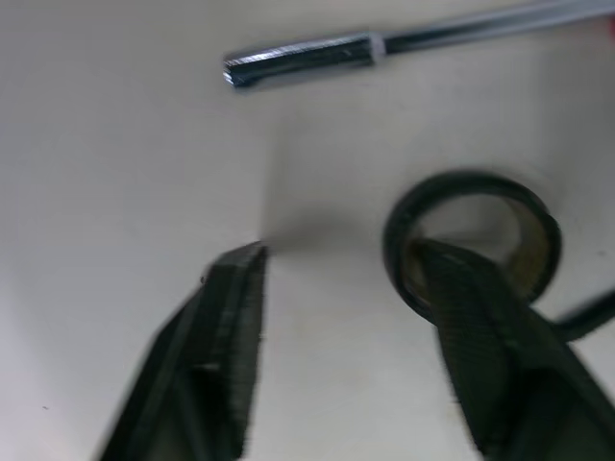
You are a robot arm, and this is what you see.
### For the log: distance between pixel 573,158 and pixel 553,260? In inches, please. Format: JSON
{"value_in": 1.0}

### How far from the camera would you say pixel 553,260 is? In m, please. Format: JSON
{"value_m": 0.098}

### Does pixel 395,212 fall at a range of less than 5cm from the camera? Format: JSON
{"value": false}

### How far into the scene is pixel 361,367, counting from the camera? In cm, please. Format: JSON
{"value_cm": 10.6}

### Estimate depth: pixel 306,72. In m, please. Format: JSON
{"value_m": 0.088}

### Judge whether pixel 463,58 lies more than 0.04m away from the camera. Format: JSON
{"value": true}

